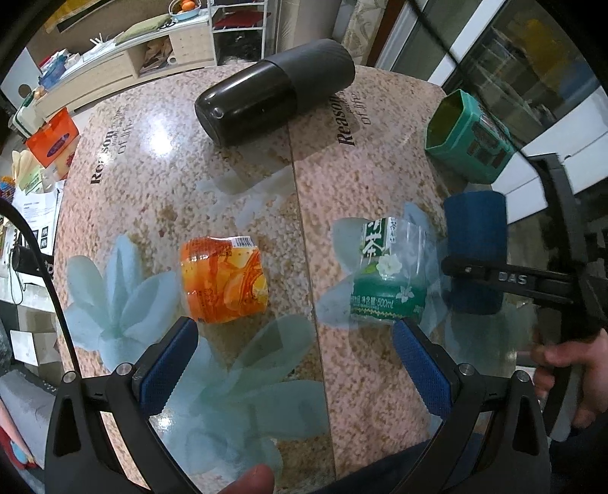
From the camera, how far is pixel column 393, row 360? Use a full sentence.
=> Judging by eye, pixel column 393, row 360 is 20.6 centimetres from the camera.
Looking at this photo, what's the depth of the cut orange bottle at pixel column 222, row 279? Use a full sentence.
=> In camera coordinates, the cut orange bottle at pixel column 222, row 279 has a depth of 14.4 centimetres.
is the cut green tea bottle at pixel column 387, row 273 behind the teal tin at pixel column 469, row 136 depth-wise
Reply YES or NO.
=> NO
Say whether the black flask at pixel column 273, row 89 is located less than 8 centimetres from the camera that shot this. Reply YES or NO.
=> NO
